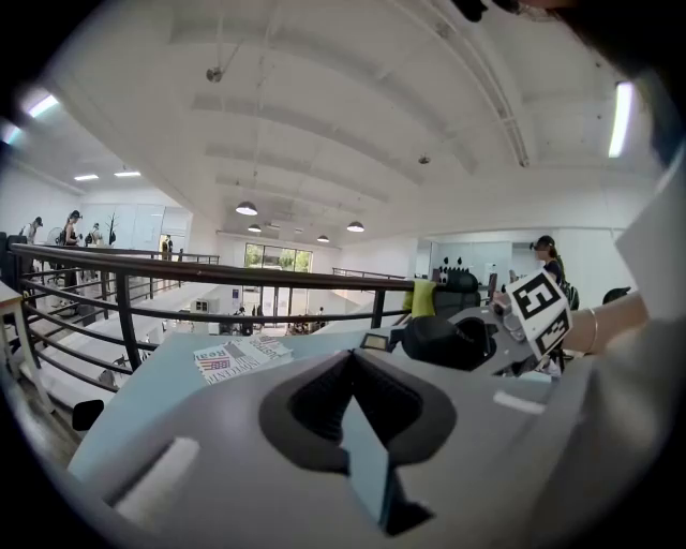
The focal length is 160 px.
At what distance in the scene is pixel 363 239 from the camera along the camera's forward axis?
226.90 inches

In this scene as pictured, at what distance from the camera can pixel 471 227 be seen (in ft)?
9.745

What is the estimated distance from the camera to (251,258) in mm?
5509

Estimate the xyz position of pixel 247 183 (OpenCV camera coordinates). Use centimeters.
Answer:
(-291.2, -258.2, 395.4)

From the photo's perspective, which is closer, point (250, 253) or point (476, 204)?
point (476, 204)

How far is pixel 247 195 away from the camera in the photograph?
14.874ft

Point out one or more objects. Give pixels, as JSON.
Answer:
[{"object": "case", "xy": [444, 341]}]

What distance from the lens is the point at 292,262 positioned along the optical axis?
19.912 feet

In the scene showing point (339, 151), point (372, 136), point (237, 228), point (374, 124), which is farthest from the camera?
point (237, 228)

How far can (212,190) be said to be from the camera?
382.2 cm

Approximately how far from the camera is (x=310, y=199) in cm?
480.5

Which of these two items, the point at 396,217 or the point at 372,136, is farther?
the point at 396,217

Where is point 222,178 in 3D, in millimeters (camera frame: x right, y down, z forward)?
(-3535, -2664, 3548)

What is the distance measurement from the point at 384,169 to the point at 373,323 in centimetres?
384.5

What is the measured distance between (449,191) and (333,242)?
4.593 metres

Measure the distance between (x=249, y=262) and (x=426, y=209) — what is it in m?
6.099

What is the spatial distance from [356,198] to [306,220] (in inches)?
89.95

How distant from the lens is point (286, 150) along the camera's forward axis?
2.969 meters
